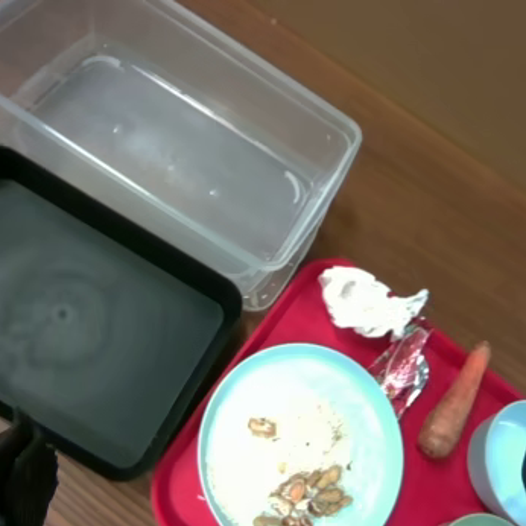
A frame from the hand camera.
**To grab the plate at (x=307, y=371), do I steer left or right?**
Right

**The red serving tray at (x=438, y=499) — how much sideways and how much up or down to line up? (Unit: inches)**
5.5in to the right and 12.7in down

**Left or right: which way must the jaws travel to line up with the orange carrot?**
Right

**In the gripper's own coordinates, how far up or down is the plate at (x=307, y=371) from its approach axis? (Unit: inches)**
8.4in down

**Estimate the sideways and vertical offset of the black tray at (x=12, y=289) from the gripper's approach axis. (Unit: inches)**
9.5in to the left and 5.0in down

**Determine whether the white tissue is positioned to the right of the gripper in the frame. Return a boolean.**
True

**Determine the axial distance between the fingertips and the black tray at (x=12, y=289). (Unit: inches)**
12.0in

